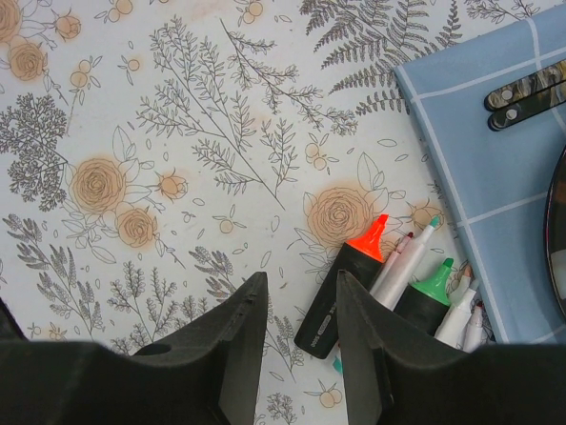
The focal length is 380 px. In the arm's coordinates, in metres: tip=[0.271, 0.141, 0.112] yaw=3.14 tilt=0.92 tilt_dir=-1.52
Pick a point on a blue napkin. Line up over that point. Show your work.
Blue napkin: at (496, 173)
Going straight down, the gripper lands at: (315, 268)
Error right in the picture ≈ 0.114 m
Error up in the picture ≈ 0.058 m
Picture right, in the arm's axes = (cos(yaw), sin(yaw)) = (cos(3.14), sin(3.14)) = (-1.000, 0.002)
Picture up, in the arm's axes = (-sin(yaw), cos(yaw)) = (-0.002, -1.000)
Move = error right × picture right + error up × picture up = 0.114 × (-1.000, 0.002) + 0.058 × (-0.002, -1.000) = (-0.114, -0.058) m
Goal = tip + move = (0.271, 0.141) + (-0.114, -0.058) = (0.157, 0.083) m
Distance to move = √((-0.114)² + (-0.058)²) = 0.128 m
Already lined up (within 0.02 m)? 0.128 ≥ 0.02, so no
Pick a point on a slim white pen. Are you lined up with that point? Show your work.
Slim white pen: at (473, 337)
Going straight down, the gripper lands at: (315, 268)
Error right in the picture ≈ 0.100 m
Error up in the picture ≈ -0.044 m
Picture right, in the arm's axes = (cos(yaw), sin(yaw)) = (cos(3.14), sin(3.14)) = (-1.000, 0.002)
Picture up, in the arm's axes = (-sin(yaw), cos(yaw)) = (-0.002, -1.000)
Move = error right × picture right + error up × picture up = 0.100 × (-1.000, 0.002) + (-0.044) × (-0.002, -1.000) = (-0.100, 0.044) m
Goal = tip + move = (0.271, 0.141) + (-0.100, 0.044) = (0.171, 0.185) m
Distance to move = √((-0.100)² + 0.044²) = 0.109 m
Lined up (within 0.02 m)? 0.109 ≥ 0.02, so no
